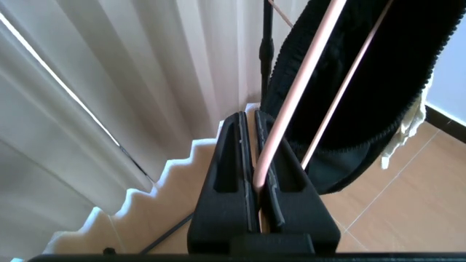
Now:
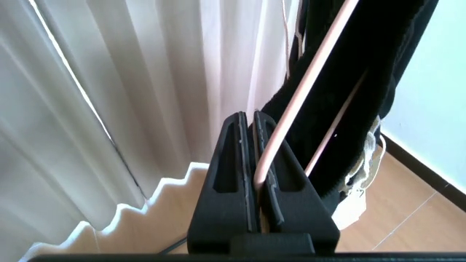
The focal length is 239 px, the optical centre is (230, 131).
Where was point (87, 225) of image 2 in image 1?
[100, 210]
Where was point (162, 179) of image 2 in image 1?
[168, 161]
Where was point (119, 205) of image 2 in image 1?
[128, 190]
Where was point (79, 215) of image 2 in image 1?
[90, 203]
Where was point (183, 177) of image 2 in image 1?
[188, 156]
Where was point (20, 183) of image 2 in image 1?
[24, 182]
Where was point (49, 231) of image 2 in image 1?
[65, 223]
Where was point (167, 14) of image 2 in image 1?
out of view
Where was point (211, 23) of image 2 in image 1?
out of view
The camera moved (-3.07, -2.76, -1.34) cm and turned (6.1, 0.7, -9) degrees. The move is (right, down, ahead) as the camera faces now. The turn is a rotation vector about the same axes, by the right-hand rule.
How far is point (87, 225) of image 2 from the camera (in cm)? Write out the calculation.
Same point in image 1: (100, 210)
Lens distortion: small
Without the rotation = (100, 210) rotated by (-6.1, -0.7, 9) degrees = (78, 217)
Shift in x = 78 - 87 = -9 px, too small to triangulate
Depth by eye: about 110.6 cm
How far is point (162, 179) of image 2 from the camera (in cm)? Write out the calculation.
Same point in image 1: (168, 161)
Lens distortion: small
Without the rotation = (168, 161) rotated by (-6.1, -0.7, 9) degrees = (158, 177)
Shift in x = 158 - 162 = -4 px, too small to triangulate
Depth by eye: about 122.5 cm
